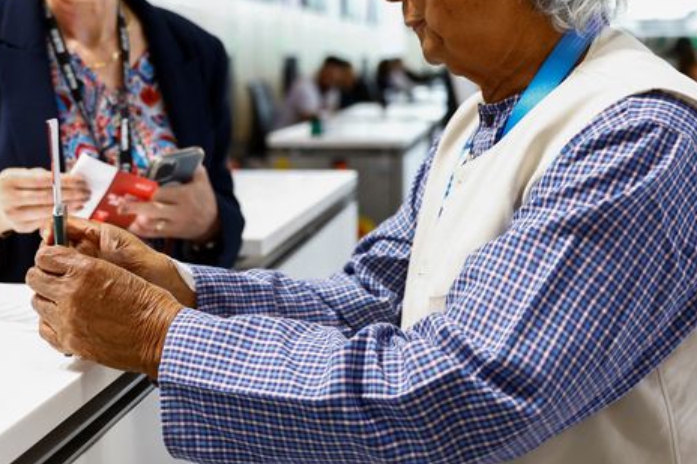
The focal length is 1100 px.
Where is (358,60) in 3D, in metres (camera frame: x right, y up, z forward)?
(0.12, 2.06, 13.17)

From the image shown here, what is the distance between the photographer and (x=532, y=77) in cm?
126

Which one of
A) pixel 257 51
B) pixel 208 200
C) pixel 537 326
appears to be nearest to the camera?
pixel 537 326

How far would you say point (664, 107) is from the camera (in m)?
1.06

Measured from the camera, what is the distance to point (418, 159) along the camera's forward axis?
7.08 m

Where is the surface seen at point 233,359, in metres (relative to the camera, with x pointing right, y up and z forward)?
(-0.11, -0.12, 1.06)

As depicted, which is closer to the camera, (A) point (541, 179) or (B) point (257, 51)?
(A) point (541, 179)

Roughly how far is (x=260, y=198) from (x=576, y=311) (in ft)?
6.48

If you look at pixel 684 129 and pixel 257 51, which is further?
pixel 257 51

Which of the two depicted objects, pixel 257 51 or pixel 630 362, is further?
pixel 257 51

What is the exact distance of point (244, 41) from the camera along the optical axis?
9.46 m

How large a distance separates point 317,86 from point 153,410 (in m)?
9.14

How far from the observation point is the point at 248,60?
9521 millimetres

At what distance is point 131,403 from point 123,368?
176mm

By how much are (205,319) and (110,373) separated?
169mm

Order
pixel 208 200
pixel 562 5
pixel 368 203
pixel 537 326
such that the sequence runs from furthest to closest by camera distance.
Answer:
pixel 368 203
pixel 208 200
pixel 562 5
pixel 537 326

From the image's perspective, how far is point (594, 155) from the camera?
3.40 ft

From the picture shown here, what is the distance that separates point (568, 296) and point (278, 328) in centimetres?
29

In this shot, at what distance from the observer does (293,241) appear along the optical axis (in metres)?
2.62

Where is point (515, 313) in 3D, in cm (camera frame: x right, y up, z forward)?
(15, -7, 99)

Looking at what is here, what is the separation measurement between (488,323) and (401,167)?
5.14 meters

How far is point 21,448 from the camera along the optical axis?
0.98 meters

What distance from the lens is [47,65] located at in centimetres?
188
